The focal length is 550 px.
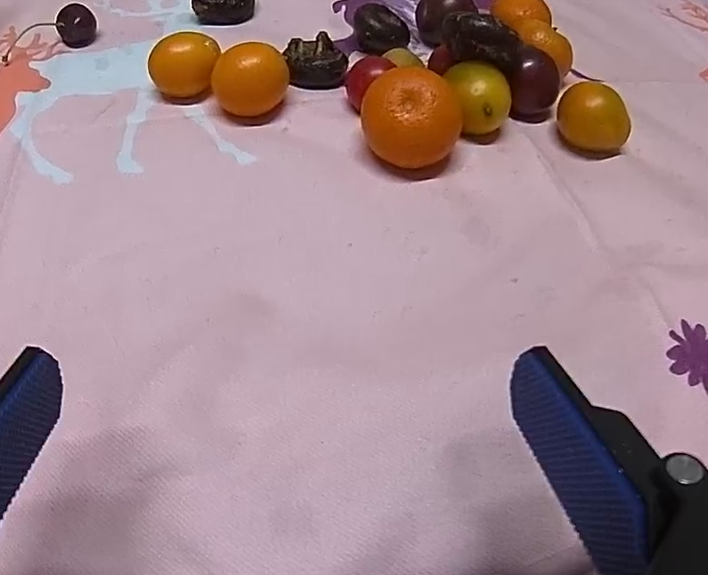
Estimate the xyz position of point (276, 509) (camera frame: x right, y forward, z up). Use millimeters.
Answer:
(-19, 141, -61)

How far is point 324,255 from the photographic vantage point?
0.207m

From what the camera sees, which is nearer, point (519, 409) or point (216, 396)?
point (519, 409)

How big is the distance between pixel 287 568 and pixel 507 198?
17.6 centimetres

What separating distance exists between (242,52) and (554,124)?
0.562 ft

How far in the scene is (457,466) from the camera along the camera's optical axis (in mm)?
152

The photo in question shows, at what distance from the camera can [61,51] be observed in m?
0.294

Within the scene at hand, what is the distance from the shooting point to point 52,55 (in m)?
0.289

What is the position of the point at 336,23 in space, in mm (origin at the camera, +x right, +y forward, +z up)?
(-9, 337, 176)

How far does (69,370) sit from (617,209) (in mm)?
237

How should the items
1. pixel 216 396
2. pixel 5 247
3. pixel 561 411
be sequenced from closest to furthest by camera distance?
pixel 561 411 < pixel 216 396 < pixel 5 247

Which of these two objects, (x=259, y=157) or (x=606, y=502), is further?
(x=259, y=157)

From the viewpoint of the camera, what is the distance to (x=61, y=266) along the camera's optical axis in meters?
0.192

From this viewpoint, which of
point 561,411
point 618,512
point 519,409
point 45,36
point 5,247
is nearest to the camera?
point 618,512

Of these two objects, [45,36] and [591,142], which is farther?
[45,36]

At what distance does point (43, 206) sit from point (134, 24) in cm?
18.5

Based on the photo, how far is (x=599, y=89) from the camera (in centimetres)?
25.1

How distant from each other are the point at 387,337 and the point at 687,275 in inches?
5.32

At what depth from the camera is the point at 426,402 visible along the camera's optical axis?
0.167 meters

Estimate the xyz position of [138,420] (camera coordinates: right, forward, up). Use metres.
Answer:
(-0.063, 0.154, -0.042)

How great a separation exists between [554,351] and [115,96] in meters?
0.251

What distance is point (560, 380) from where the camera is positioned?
3.95 inches

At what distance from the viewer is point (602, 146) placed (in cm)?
25.6
